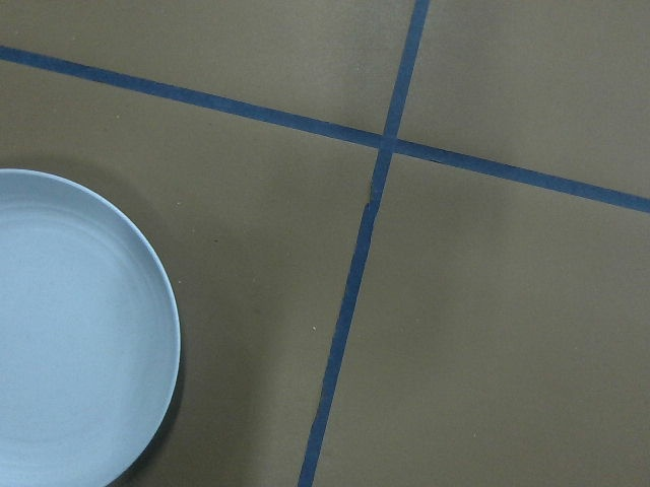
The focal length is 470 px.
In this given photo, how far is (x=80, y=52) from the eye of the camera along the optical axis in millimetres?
334

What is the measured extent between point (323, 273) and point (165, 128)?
6.02 inches

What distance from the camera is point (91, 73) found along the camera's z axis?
33.4cm

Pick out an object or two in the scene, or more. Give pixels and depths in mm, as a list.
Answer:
- blue plate (70, 326): 329 mm

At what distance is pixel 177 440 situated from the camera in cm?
33.4

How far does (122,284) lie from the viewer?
0.328 m

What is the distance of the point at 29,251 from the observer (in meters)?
0.328

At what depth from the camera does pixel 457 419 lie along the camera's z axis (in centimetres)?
33.4

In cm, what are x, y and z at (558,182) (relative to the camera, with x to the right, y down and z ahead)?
(16.6, -4.3, 33.5)

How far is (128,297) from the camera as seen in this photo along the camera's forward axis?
0.328 metres

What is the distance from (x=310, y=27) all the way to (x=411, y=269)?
7.38 inches

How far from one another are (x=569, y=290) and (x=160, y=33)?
0.345 meters

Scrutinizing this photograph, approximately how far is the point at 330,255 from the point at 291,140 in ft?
0.284

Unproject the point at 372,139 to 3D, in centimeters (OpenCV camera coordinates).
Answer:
(3.3, -7.3, 33.5)

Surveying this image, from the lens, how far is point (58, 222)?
1.072 feet
